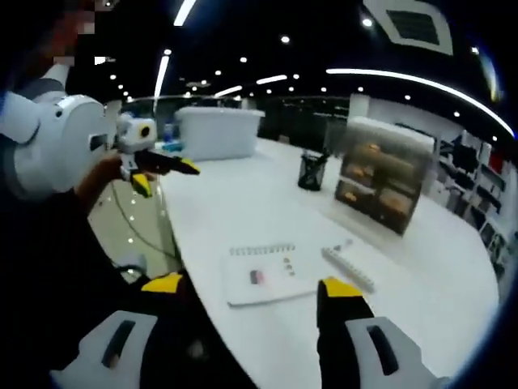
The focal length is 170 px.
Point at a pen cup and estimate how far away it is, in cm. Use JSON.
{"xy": [309, 172], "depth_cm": 50.1}
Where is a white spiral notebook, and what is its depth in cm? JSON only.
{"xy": [263, 274], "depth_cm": 20.1}
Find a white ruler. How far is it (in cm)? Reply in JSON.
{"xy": [348, 267], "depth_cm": 21.0}
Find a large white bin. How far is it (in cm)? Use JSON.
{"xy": [218, 131], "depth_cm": 72.0}
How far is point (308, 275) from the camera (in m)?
0.205
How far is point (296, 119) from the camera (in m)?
5.292
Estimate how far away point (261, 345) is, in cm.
12.4
